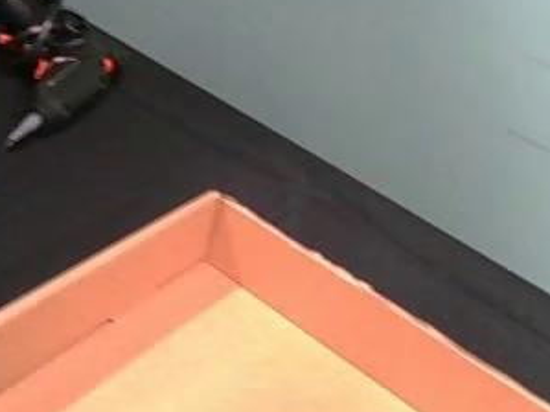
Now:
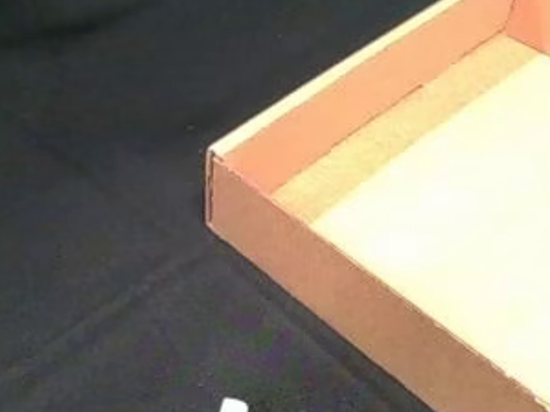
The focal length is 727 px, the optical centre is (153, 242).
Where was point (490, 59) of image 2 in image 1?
[188, 291]
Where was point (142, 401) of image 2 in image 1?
out of view
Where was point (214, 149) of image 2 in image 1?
out of view
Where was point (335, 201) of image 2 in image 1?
out of view
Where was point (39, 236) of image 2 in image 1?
out of view
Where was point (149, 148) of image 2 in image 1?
out of view
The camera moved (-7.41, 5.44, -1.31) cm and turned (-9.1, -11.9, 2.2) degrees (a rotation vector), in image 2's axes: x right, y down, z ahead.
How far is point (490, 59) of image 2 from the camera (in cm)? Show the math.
Match in image 1: (188, 291)
Lens distortion: small
Without the rotation = (188, 291) rotated by (9.1, 11.9, -2.2) degrees = (343, 170)
Shift in x = 343 - 490 = -147 px
Pixels from centre = 343 - 153 = 190 px
Depth = (focal length * move right - pixels from centre * move ahead) / shift = (727 * (-7.41) - 190 * (-1.31)) / (-147) = (-5387.07 - (-248.9)) / (-147) = -5138.17 / (-147) = 35.0 cm
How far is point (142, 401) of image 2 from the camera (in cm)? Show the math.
Match in image 1: out of view, so can't triangulate
Depth by eye ~ 23.4 cm
